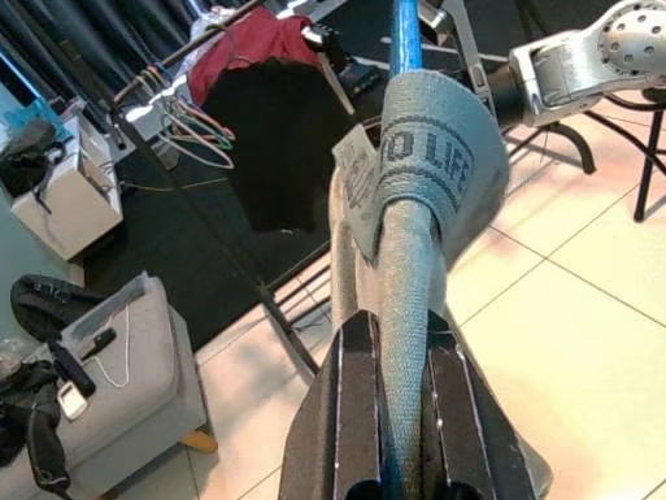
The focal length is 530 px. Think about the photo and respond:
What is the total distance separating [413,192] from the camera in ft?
0.350

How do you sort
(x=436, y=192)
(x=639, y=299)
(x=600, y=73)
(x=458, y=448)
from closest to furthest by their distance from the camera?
(x=458, y=448)
(x=436, y=192)
(x=600, y=73)
(x=639, y=299)

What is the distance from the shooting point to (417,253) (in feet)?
0.313

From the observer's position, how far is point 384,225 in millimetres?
105

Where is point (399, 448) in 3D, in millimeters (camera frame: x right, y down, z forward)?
(9, 28, 73)

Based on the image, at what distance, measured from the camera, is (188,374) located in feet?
4.101

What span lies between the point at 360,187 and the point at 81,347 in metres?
1.303

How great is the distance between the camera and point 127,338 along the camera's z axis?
1.227 metres

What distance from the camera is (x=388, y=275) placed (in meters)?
0.093

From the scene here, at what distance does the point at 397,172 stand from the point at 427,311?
0.113ft

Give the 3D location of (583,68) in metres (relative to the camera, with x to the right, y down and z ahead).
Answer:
(0.185, -0.134, 0.383)

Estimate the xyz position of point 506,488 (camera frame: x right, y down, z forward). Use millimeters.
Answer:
(21, 30, 63)

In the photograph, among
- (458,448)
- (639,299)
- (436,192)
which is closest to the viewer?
(458,448)

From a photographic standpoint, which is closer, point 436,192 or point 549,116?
point 436,192

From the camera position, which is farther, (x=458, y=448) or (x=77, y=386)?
(x=77, y=386)

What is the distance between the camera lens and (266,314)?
152.7 cm

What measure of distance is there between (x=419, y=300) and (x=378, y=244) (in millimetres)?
22

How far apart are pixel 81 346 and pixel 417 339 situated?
1.339m

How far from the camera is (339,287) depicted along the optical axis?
14.1 centimetres

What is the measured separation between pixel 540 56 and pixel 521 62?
1.5cm

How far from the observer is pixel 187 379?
1228mm

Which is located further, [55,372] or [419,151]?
[55,372]
